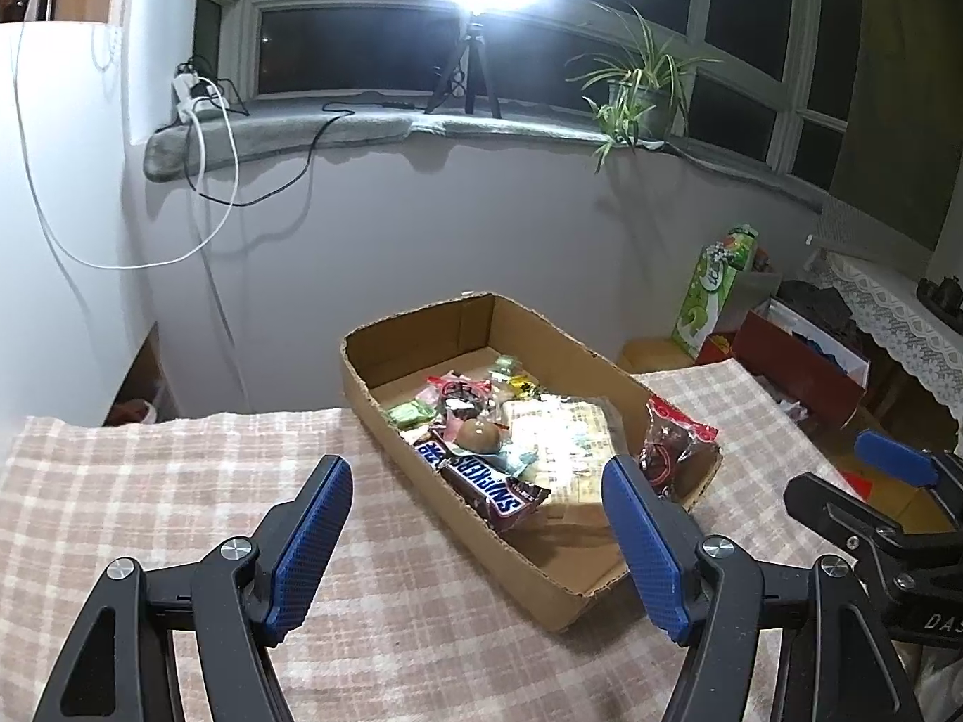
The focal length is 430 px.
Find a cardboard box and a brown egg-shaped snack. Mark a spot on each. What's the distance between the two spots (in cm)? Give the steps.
Cardboard box: at (557, 589), depth ≈ 17.9 cm
Brown egg-shaped snack: at (479, 437), depth ≈ 25.6 cm
Difference in the image plane ≈ 7.0 cm
Depth difference = 25.6 − 17.9 = 7.7 cm
Total distance = √(difference in the image plane² + depth difference²) = √(7.0² + 7.7²) = 10.4 cm
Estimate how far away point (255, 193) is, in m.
0.563
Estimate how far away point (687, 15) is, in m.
1.168
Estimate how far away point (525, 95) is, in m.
1.273
